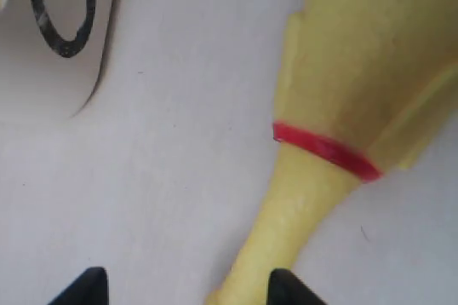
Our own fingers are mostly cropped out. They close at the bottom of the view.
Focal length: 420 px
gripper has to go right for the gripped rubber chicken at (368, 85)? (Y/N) Y.
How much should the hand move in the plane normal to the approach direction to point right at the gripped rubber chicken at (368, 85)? Right 6.4 cm; up 5.2 cm.
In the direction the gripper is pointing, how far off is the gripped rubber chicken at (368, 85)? Approximately 5.3 cm.
